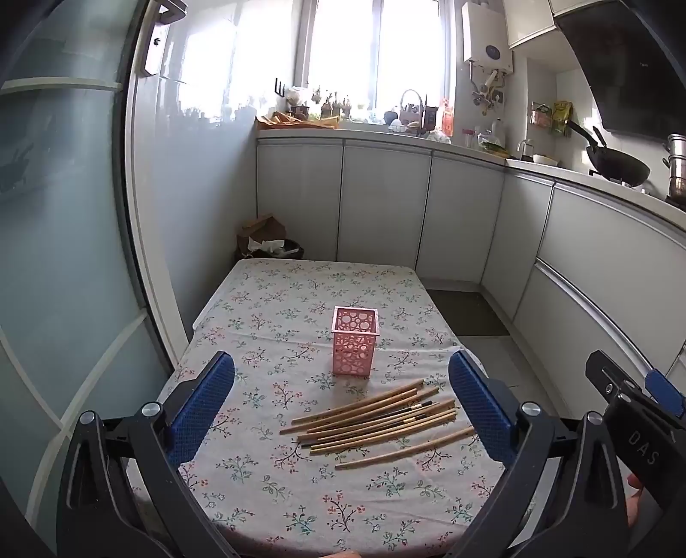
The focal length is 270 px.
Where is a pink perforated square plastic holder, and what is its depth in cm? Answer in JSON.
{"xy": [348, 355], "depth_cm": 42.9}
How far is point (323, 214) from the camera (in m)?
1.18
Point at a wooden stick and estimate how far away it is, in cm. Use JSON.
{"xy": [418, 382], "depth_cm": 43.1}
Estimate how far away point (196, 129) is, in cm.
55.9
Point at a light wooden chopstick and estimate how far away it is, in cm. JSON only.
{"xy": [422, 425], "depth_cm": 35.0}
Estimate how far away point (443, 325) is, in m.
0.60
